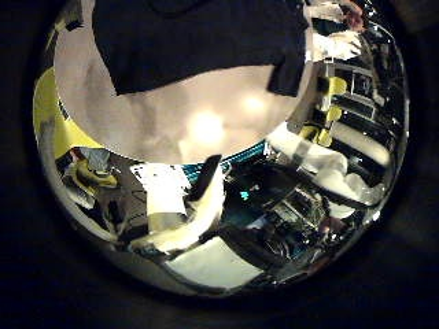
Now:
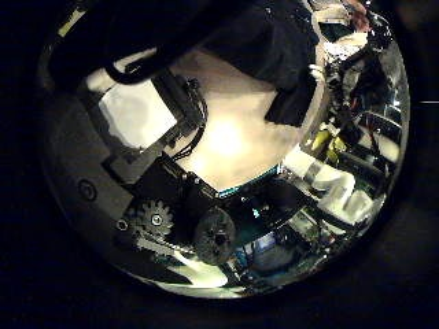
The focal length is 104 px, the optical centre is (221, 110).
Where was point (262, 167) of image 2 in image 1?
[251, 138]
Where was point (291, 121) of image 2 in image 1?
[280, 90]
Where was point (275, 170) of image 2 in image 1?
[262, 150]
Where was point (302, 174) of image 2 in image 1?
[291, 153]
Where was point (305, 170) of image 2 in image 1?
[294, 148]
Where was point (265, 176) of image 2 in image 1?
[252, 155]
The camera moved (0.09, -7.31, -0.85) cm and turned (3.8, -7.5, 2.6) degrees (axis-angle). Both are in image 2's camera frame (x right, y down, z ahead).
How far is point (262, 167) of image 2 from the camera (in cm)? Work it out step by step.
In image 1: (251, 138)
Lens distortion: too large to triangulate
Estimated depth ≈ 25.2 cm
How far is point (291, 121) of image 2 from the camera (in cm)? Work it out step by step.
In image 1: (280, 90)
Lens distortion: too large to triangulate
Estimated depth ≈ 23.5 cm
